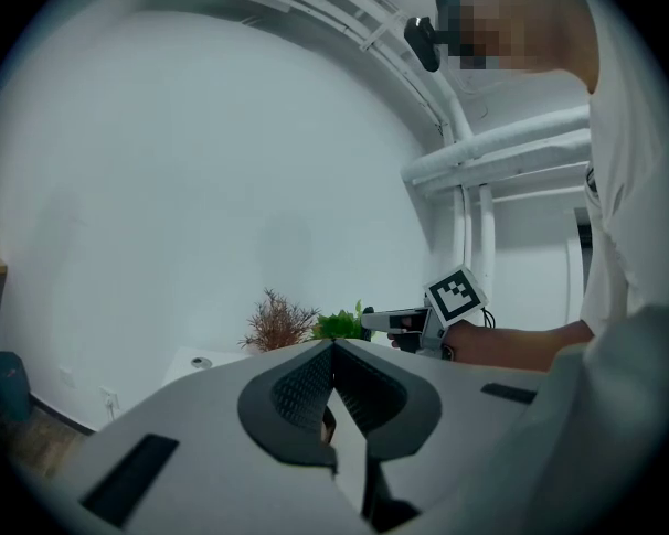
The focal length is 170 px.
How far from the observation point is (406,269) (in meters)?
1.135

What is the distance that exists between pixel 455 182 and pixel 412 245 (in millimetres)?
569

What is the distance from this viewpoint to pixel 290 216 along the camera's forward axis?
66.1 cm

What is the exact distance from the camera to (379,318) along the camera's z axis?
267 millimetres

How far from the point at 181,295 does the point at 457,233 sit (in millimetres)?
1520

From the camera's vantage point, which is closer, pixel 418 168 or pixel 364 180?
pixel 364 180

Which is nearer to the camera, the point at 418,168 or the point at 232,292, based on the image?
the point at 232,292

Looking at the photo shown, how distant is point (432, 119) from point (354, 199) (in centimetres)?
127.4

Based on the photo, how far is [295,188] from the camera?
664mm

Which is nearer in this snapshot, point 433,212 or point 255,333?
point 255,333

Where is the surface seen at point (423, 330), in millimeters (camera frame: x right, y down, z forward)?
(127, 91, 217)

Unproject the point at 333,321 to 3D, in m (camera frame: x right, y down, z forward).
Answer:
(-0.002, 0.187, 0.562)

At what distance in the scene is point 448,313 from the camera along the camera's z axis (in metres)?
0.188

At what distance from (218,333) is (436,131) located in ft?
7.809

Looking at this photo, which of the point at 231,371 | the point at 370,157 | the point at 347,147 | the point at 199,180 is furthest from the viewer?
the point at 370,157

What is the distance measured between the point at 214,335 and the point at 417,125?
2.341 meters

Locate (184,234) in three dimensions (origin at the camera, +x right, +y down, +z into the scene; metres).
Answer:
(-0.510, -0.109, 0.449)

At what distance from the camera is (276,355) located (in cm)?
8.4

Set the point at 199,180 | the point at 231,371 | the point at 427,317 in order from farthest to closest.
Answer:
1. the point at 199,180
2. the point at 427,317
3. the point at 231,371

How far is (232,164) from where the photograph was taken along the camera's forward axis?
51.7cm

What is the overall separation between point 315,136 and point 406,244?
2.942ft

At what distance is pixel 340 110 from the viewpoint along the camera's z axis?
782 mm

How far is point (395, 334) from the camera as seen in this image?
25.7 cm
